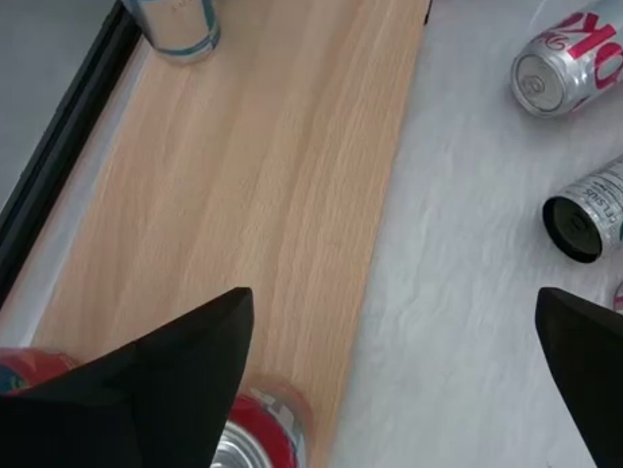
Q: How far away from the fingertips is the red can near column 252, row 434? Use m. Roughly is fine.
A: About 0.07 m.
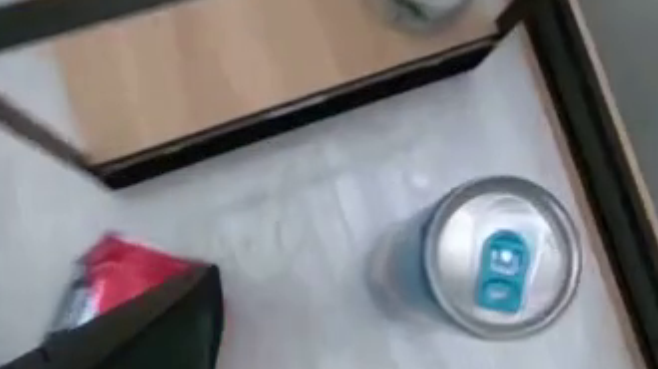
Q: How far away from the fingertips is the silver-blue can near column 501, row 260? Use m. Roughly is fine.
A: About 0.10 m.
